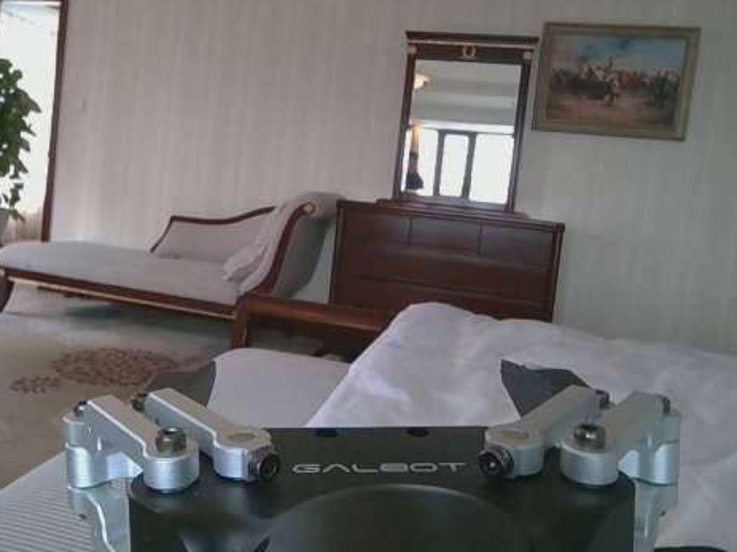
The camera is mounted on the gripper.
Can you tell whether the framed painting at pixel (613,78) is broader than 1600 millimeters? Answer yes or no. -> no
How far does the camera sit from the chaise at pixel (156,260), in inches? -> 144.2 inches
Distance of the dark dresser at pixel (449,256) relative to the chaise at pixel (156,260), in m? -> 1.682 meters
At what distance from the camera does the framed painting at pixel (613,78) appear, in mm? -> 3373 millimeters
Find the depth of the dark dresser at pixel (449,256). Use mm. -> 3177 millimeters
